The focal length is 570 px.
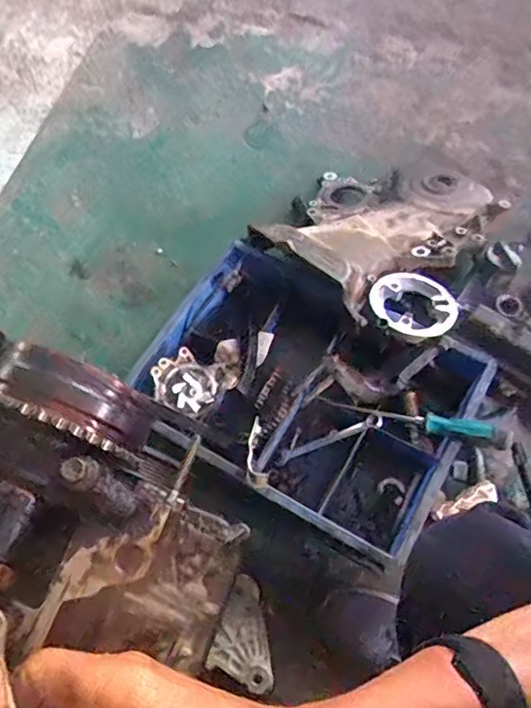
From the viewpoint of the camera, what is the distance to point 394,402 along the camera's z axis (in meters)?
0.778

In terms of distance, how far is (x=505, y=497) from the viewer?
79.8cm

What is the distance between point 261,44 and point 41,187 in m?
0.561

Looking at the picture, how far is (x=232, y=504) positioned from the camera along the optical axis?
0.770 metres

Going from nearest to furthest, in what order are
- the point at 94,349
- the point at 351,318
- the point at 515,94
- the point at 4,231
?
the point at 351,318, the point at 94,349, the point at 4,231, the point at 515,94

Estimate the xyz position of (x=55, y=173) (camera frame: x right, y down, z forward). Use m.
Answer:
(-0.406, -0.350, 1.100)

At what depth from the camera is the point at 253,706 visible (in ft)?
0.791

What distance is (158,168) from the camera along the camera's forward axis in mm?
1072

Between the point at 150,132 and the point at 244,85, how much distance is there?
0.221 meters

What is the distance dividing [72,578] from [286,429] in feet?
1.770

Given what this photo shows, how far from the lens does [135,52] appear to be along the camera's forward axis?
1.221 m

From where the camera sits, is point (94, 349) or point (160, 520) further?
point (94, 349)

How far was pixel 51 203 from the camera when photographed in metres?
1.070

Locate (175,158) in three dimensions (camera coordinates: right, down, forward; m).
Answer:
(-0.170, -0.372, 1.079)

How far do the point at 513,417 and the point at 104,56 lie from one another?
1090mm

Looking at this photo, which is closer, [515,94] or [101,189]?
[101,189]

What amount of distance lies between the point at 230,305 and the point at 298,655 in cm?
48.0

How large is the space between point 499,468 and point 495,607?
0.184m

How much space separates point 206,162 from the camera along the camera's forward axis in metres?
1.079

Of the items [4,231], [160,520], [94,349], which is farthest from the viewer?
[4,231]

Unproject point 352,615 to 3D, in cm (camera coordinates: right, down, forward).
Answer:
(11.3, 33.7, 73.2)

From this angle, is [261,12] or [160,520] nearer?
[160,520]

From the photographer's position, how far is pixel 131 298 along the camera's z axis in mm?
1021
